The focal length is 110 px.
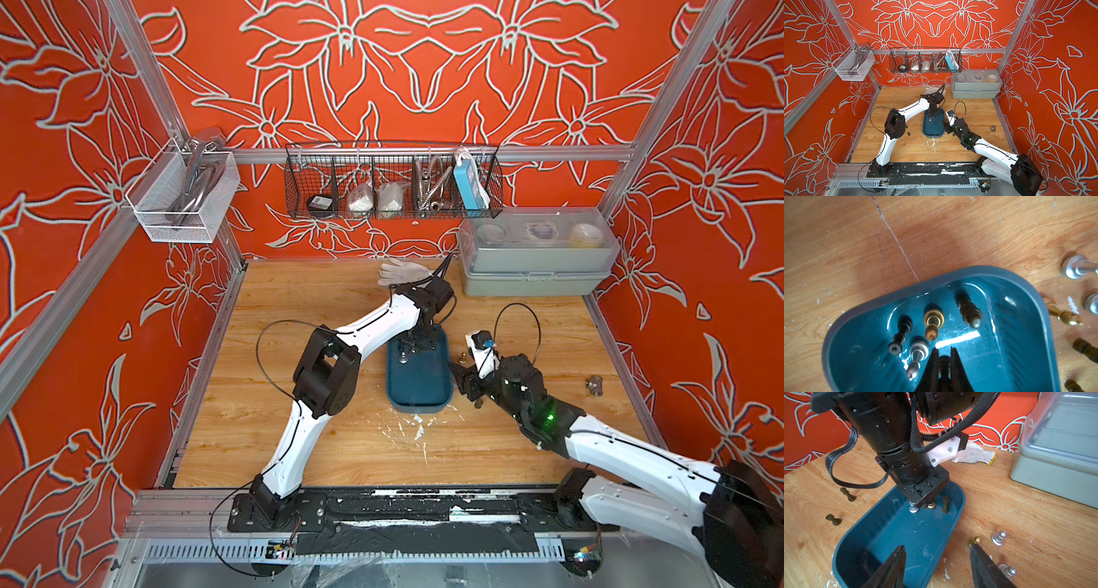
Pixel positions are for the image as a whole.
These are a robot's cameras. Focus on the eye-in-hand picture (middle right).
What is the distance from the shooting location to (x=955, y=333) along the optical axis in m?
0.143

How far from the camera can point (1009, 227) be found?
0.390 ft

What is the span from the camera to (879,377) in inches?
4.52

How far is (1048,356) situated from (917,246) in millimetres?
143

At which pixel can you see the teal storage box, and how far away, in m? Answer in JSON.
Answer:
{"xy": [1005, 273], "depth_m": 0.065}

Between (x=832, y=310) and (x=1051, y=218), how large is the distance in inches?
10.94

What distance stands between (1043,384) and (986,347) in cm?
5.9

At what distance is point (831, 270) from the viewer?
132 mm

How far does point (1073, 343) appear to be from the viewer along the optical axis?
14.7 centimetres

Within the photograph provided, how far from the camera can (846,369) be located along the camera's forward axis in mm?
89

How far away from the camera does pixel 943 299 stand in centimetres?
13.4

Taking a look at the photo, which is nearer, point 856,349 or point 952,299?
point 856,349

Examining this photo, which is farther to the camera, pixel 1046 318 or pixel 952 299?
pixel 952 299

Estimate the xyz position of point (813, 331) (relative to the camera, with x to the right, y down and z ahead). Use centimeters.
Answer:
(-17.5, 5.1, 14.8)

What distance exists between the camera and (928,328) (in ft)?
0.347

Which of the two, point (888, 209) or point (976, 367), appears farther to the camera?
point (976, 367)

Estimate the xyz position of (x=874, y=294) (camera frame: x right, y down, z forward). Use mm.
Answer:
(-84, 4, 137)

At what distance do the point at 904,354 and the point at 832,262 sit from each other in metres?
0.138
